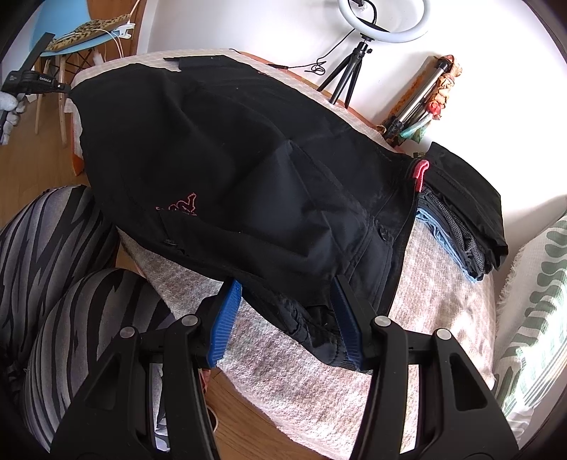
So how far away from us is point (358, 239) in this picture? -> It's 8.3 in away.
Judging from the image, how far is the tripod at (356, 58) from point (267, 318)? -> Just about 23.7 in.
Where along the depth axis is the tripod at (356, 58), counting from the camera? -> 16.6 in or so.
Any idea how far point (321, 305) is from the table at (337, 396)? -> Approximately 3.2 in.
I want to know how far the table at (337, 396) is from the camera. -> Somewhere near 5.2 in.
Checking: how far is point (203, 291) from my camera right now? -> Around 5.9 in.
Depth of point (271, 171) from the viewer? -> About 7.9 in.
